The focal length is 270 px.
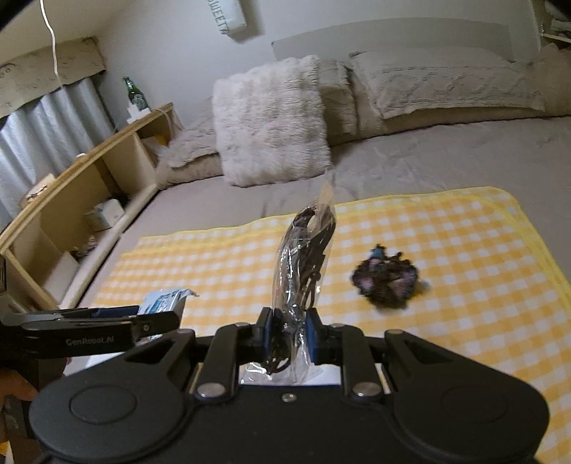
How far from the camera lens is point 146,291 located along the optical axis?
1.763ft

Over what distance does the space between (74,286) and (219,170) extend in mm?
640

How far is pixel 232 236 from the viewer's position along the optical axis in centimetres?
61.3

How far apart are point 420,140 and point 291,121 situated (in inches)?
15.41

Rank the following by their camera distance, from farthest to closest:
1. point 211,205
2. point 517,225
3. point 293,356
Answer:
point 211,205
point 517,225
point 293,356

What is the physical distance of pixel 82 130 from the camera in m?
0.842

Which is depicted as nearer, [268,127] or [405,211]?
[405,211]

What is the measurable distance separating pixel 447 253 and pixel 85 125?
57.66 inches

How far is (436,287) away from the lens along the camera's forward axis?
341 mm

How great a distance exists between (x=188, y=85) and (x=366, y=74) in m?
0.818

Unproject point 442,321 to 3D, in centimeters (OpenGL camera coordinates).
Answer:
(20.0, -9.8, -30.0)

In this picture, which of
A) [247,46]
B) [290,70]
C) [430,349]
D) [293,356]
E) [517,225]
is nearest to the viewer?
[430,349]

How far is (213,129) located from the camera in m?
0.837

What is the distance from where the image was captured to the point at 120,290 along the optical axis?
560mm

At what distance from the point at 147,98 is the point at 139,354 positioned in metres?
1.457

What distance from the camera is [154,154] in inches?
41.48

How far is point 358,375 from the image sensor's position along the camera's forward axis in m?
0.061

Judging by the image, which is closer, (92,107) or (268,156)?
(268,156)

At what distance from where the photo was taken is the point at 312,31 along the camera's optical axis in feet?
2.727

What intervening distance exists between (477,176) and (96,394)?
673 millimetres

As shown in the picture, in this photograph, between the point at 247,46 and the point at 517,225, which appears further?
the point at 247,46

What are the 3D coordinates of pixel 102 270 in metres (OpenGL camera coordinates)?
(-0.577, -0.069, -0.660)

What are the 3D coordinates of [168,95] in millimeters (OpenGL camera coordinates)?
(-615, 758, -1066)
